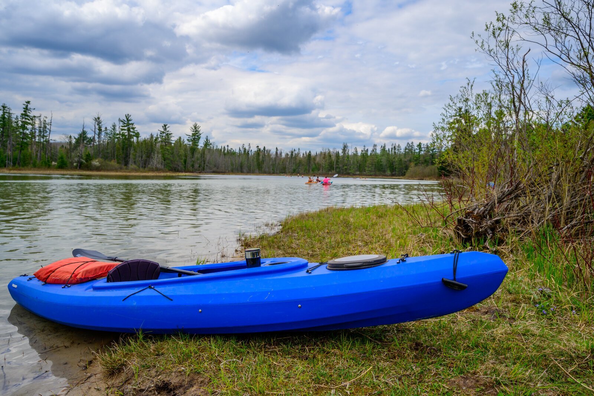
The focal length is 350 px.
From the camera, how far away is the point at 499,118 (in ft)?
22.2

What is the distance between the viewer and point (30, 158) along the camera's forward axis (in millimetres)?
56594

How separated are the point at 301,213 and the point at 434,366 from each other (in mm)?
10334

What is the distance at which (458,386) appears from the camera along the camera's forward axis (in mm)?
2576

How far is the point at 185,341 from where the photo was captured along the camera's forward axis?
345 centimetres

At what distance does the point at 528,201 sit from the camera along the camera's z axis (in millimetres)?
5312

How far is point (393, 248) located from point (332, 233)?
2587 millimetres

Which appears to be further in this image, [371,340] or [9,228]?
[9,228]

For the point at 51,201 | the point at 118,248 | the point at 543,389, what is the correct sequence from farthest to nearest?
the point at 51,201 > the point at 118,248 > the point at 543,389

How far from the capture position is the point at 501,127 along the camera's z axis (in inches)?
261

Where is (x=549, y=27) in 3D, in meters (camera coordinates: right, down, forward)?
(3.48, -2.36, 4.86)

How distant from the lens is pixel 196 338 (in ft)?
11.5

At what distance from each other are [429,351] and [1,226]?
11.6m

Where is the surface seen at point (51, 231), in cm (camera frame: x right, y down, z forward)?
(-663, 91, 952)

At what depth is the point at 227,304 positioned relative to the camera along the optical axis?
11.1ft

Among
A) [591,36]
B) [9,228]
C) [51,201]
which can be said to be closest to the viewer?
[591,36]

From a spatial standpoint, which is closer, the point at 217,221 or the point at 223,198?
the point at 217,221

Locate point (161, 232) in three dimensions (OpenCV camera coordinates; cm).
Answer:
(-382, 97, 990)

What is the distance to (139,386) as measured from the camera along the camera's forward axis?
2.84m

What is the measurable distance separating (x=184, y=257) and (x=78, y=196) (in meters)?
14.2

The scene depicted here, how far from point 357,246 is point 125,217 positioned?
344 inches

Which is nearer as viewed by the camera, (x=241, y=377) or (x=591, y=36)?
(x=241, y=377)

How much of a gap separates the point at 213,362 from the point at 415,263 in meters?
2.00
